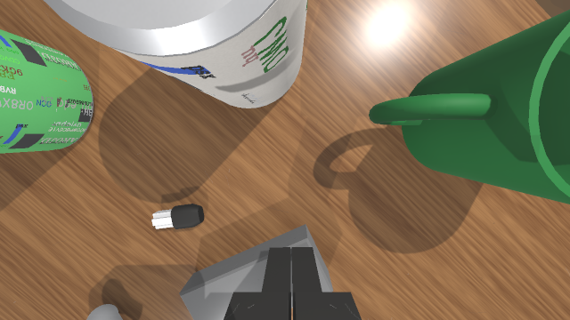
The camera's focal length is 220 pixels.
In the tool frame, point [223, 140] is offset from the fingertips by 5cm left, 8cm up and 3cm forward.
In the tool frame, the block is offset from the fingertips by 3cm left, 1cm down and 0cm forward.
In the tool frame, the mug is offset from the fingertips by 8cm right, 9cm up and 5cm back.
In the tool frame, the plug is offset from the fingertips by 8cm left, 2cm up and 2cm forward.
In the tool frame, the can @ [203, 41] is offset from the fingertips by 2cm left, 10cm up and 8cm back.
